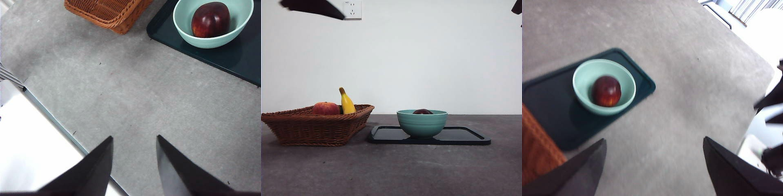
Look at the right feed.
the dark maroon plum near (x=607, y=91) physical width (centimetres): 5.5
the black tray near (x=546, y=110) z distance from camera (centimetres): 34.9
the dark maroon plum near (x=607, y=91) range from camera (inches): 14.2
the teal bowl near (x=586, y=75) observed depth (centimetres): 39.2
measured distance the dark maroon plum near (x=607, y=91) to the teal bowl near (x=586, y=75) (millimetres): 70
